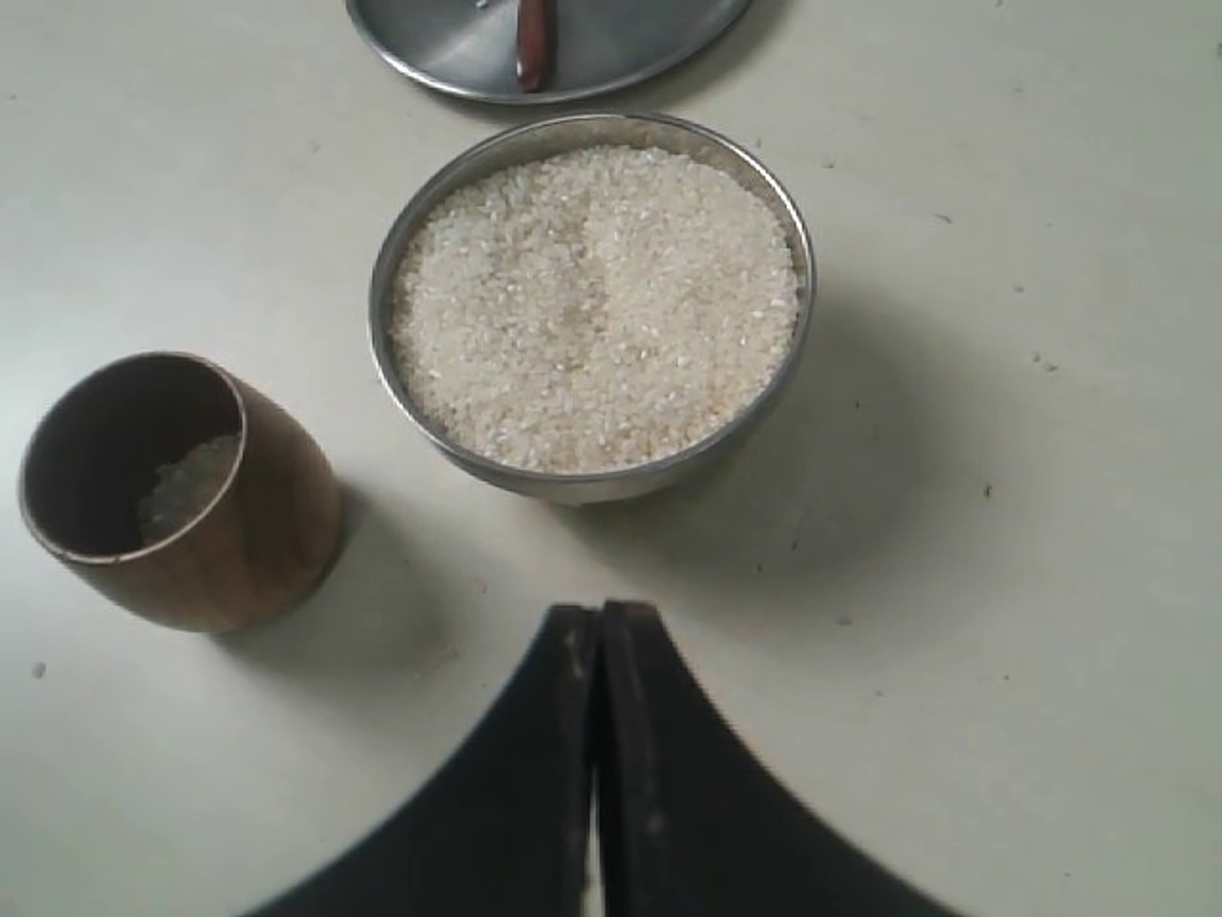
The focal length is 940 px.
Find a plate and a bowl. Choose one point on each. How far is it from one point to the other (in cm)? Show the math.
Plate: pixel (455, 46), depth ≈ 42.4 cm
Bowl: pixel (569, 132), depth ≈ 32.4 cm
Offset in the image plane ≈ 8.8 cm
Depth offset = 42.4 - 32.4 = 10.0 cm
Straight-line distance = sqrt(offset in the image plane^2 + depth offset^2) = sqrt(8.8^2 + 10.0^2) = 13.3 cm
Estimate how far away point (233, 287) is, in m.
0.386
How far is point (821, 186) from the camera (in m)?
0.375
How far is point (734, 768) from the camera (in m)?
0.079
